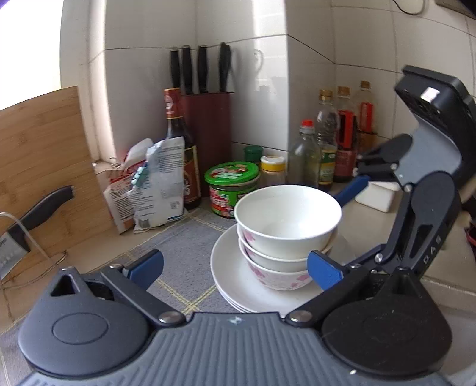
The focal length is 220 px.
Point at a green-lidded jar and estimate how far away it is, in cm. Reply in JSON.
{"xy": [230, 181], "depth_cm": 38.0}
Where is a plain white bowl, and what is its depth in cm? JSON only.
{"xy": [285, 221], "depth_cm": 25.9}
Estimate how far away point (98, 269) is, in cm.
29.1
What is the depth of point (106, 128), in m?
0.389
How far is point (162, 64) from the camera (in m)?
0.413
